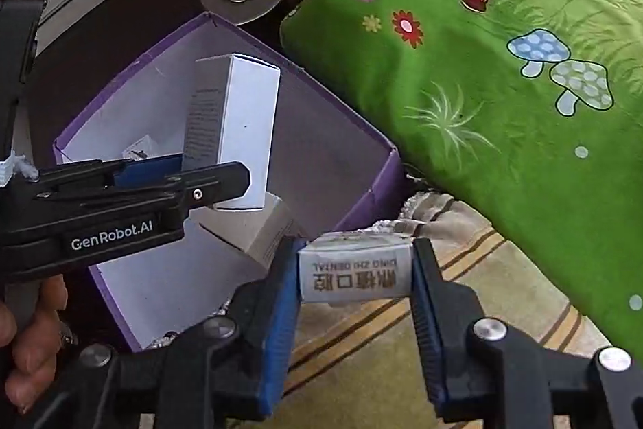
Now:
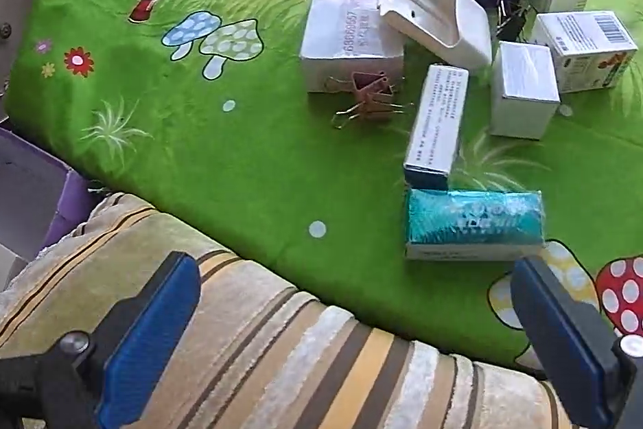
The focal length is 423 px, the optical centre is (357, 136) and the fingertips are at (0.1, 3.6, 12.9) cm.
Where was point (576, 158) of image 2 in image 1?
out of view
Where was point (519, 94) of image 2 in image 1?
out of view
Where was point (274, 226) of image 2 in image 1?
[605, 289]
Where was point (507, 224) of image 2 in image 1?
out of view
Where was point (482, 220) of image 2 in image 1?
out of view
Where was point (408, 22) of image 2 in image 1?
out of view
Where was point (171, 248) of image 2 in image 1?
[545, 293]
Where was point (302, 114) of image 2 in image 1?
[640, 187]
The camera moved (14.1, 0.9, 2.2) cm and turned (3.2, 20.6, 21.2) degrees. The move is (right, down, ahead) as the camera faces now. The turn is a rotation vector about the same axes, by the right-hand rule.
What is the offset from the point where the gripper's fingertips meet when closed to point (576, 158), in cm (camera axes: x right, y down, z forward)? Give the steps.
Same point in image 1: out of view, so can't triangulate
Estimated depth ≈ 23.8 cm
Right of the camera ≈ 13.6 cm
Down from the camera ≈ 1.4 cm
Offset = (right, down, depth) − fingertips = (13.6, 1.4, 23.8) − (0.1, 3.6, 12.9) = (13.5, -2.2, 10.9) cm
Between the fingers? no
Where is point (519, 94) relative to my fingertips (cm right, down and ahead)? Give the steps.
Same point in image 1: out of view, so can't triangulate
Estimated depth ≈ 22.0 cm
Right of the camera ≈ 8.9 cm
Down from the camera ≈ -2.3 cm
Offset = (right, down, depth) − fingertips = (8.9, -2.3, 22.0) − (0.1, 3.6, 12.9) = (8.8, -5.9, 9.1) cm
Between the fingers? no
